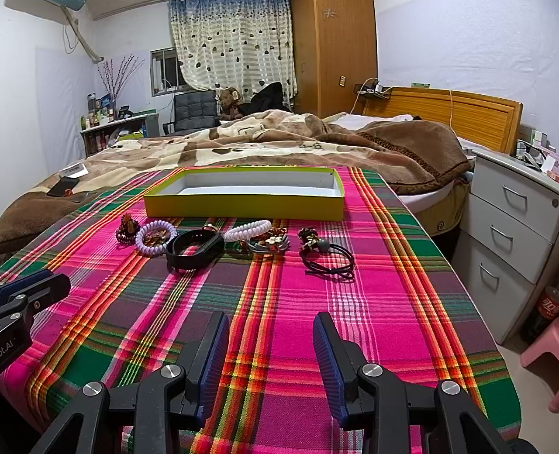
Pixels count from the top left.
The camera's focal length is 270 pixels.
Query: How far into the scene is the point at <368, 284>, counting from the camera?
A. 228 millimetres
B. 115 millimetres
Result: A. 228 millimetres
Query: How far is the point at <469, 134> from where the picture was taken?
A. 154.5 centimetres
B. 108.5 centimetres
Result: B. 108.5 centimetres
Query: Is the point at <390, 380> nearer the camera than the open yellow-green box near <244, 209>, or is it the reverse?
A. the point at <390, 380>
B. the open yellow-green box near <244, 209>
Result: A. the point at <390, 380>
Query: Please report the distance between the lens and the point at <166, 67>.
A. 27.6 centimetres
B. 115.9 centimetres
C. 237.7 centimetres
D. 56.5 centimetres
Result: C. 237.7 centimetres
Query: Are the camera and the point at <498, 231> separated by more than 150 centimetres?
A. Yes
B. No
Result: B. No
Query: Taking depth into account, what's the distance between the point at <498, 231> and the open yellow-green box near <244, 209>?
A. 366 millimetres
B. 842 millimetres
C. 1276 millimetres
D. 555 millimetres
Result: B. 842 millimetres
